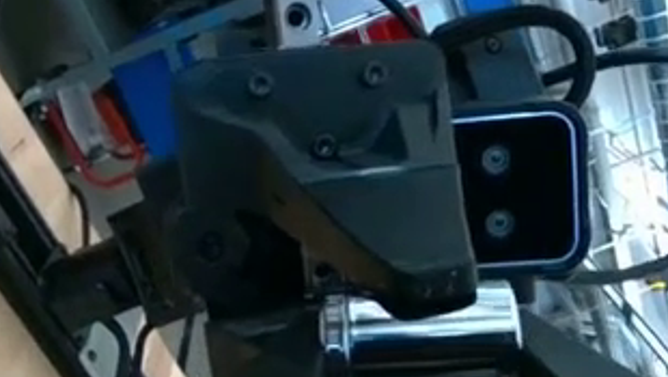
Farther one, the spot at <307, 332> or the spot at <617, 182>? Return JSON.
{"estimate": "spot at <617, 182>"}

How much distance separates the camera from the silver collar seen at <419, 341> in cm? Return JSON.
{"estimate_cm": 9.2}

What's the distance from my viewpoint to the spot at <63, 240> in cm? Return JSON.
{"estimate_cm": 60.6}

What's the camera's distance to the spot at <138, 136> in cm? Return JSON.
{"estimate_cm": 253.3}

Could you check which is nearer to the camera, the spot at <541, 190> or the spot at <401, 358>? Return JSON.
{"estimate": "spot at <401, 358>"}

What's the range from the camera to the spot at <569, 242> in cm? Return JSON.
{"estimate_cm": 19.7}

